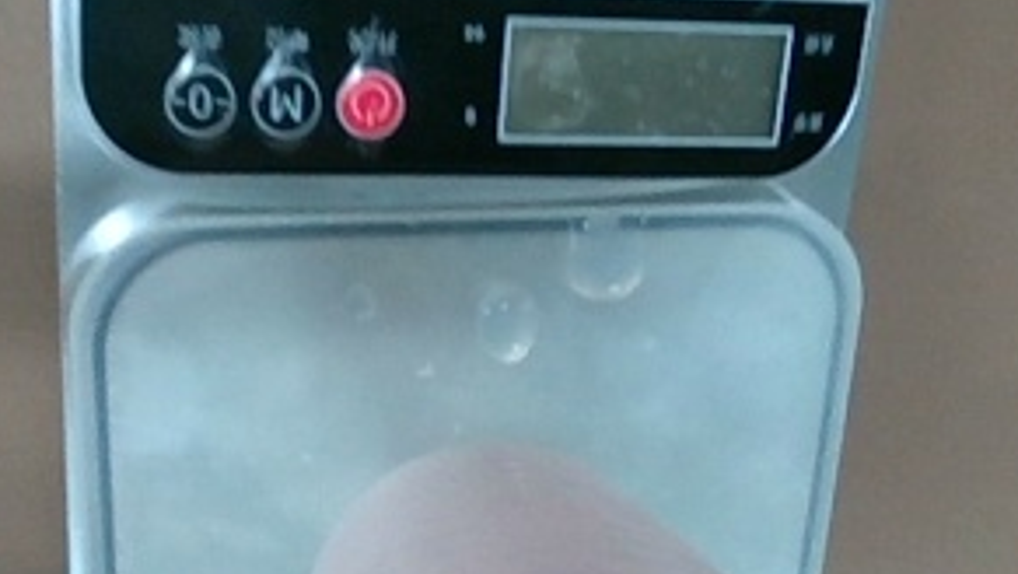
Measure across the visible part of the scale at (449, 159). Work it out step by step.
True size ~ 14.5 cm
Edge pixels: (64, 385), (844, 385)
Size in the image = 844 - 64 = 780 px
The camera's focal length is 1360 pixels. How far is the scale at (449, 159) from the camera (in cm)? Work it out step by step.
Depth = focal length * true size / size in the image = 1360 * 14.5 / 780 = 25.3 cm
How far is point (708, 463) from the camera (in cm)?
25.9
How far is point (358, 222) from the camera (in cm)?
23.0
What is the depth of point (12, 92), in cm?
24.3
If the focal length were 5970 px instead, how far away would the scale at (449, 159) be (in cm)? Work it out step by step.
Depth = focal length * true size / size in the image = 5970 * 14.5 / 780 = 111.0 cm
